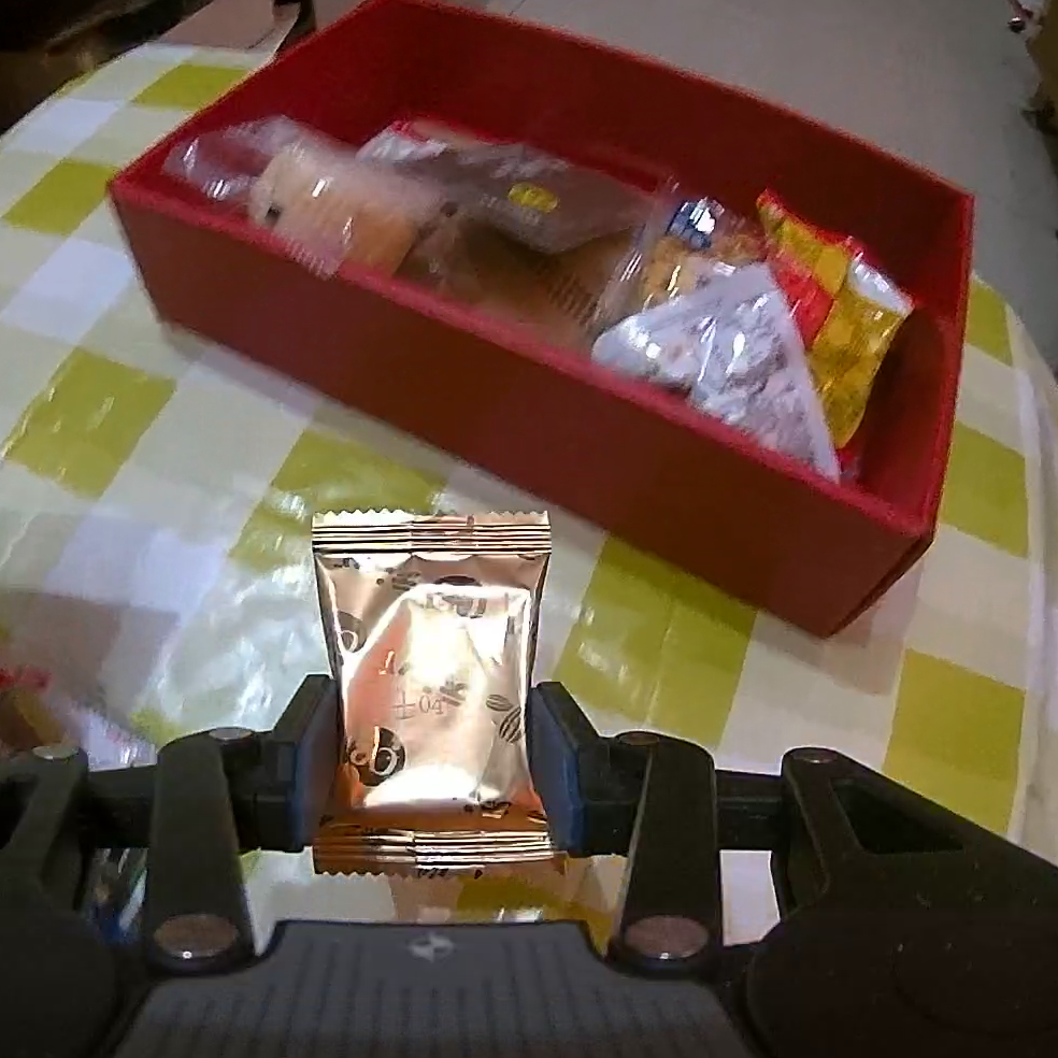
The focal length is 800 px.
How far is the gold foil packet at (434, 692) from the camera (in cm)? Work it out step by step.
Physical size ≈ 6.6 cm
Edge pixels: (434, 517), (434, 872)
Apparent size = 872 − 517 = 355 px
Distance = focal length × physical size / apparent size = 800 × 6.6 / 355 = 14.9 cm
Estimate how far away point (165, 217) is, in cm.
25.1
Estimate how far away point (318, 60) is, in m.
0.312
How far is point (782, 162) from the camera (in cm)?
29.5
